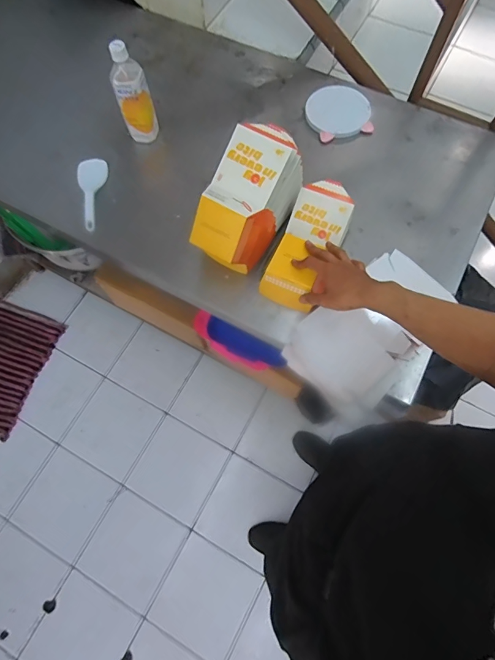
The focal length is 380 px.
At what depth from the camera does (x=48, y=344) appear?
154.7cm

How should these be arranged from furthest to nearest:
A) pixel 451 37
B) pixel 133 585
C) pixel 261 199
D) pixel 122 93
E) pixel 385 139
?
pixel 451 37 > pixel 133 585 > pixel 385 139 > pixel 122 93 > pixel 261 199

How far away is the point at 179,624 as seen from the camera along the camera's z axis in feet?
3.99

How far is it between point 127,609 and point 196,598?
0.23m

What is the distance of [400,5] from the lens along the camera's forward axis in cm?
121.0

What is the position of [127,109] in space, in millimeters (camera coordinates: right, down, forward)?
(-261, -480, 823)

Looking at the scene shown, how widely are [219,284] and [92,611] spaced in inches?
47.31

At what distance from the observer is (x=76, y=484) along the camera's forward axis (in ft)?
4.47

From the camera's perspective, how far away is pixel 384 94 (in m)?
0.91

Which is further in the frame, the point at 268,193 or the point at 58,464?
the point at 58,464

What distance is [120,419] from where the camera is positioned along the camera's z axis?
1447 mm

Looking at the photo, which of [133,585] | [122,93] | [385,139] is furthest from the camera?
[133,585]

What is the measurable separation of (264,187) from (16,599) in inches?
59.02

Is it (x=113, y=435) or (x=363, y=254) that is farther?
(x=113, y=435)

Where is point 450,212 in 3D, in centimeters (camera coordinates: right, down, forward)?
(42.9, -24.9, 79.7)

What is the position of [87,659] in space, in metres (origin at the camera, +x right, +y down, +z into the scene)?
(-0.498, 1.027, 1.178)

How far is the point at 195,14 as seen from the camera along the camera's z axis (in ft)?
3.18

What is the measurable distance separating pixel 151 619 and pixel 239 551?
34.6cm

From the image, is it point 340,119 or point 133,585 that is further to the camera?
point 133,585

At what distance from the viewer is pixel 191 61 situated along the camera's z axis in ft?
3.04

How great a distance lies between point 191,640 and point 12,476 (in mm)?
831

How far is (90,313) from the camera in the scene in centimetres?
156.1

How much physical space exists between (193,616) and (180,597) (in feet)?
0.23
